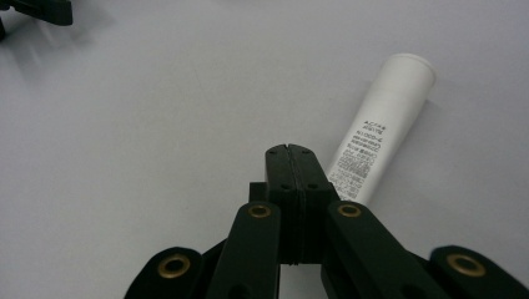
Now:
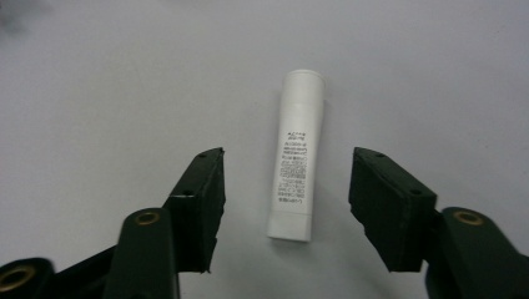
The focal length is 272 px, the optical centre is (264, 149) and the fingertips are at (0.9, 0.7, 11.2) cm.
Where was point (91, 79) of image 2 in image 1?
[150, 82]
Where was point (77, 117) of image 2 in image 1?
[136, 121]
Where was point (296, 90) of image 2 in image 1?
[391, 76]
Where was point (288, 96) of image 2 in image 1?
[380, 83]
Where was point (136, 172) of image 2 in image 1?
[195, 177]
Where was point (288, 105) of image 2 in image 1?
[376, 93]
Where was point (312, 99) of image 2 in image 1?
[409, 89]
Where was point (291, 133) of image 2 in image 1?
[368, 123]
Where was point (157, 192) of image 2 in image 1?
[218, 199]
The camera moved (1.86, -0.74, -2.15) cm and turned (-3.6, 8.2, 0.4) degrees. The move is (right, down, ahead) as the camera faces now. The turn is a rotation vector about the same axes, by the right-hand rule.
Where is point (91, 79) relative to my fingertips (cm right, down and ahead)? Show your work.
Same point in image 1: (150, 82)
Lens distortion: small
With the camera's turn undone = (150, 82) rotated by (3.6, -8.2, -0.4) degrees = (98, 59)
Shift in y = 59 − 79 = -20 px
Pixels from centre = 59 − 149 = -90 px
Depth = (focal length × move down − pixels from centre × move ahead) ÷ shift = (272 × (-0.74) − (-90) × (-2.15)) ÷ (-20) = (-201.28 − 193.5) ÷ (-20) = -394.78 ÷ (-20) = 19.7 cm
Right of the camera = (x − centre x) × depth ÷ focal length = (91 − 264) × 19.7 ÷ 272 = -12.5 cm
Down from the camera = (y − centre y) × depth ÷ focal length = (79 − 149) × 19.7 ÷ 272 = -5.1 cm
Offset = (right, down, depth) − fingertips = (-12.5, -5.1, 19.7) − (0.9, 0.7, 11.2) = (-13.4, -5.8, 8.5) cm
Between the fingers? no
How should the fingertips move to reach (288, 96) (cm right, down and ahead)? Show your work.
Same point in image 1: (380, 83)
Lens distortion: small
With the camera's turn undone = (380, 83) rotated by (3.6, -8.2, -0.4) degrees = (337, 68)
Shift in x = 337 − 288 = 49 px
Pixels from centre = 337 − 264 = 73 px
Depth = (focal length × move right − pixels from centre × move ahead) ÷ shift = (272 × 1.86 − 73 × (-2.15)) ÷ 49 = (505.92 − (-156.95)) ÷ 49 = 662.87 ÷ 49 = 13.5 cm
Right of the camera = (x − centre x) × depth ÷ focal length = (288 − 264) × 13.5 ÷ 272 = 1.2 cm
Down from the camera = (y − centre y) × depth ÷ focal length = (96 − 149) × 13.5 ÷ 272 = -2.6 cm
Offset = (right, down, depth) − fingertips = (1.2, -2.6, 13.5) − (0.9, 0.7, 11.2) = (0.3, -3.3, 2.3) cm
Between the fingers? no
